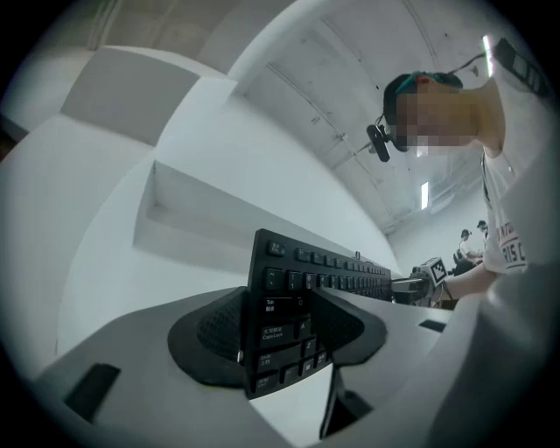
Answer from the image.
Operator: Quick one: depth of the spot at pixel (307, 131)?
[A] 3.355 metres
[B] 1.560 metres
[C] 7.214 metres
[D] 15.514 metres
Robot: [B] 1.560 metres
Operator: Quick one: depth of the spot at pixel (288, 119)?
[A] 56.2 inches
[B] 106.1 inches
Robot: [A] 56.2 inches
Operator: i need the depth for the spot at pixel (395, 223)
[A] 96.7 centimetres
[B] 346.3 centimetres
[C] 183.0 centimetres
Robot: [B] 346.3 centimetres
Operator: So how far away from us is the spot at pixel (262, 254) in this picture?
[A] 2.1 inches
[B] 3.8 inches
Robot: [B] 3.8 inches
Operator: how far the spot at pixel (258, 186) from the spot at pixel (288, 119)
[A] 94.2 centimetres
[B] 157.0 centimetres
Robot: [B] 157.0 centimetres
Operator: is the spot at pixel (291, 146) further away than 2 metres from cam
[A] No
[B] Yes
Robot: [A] No
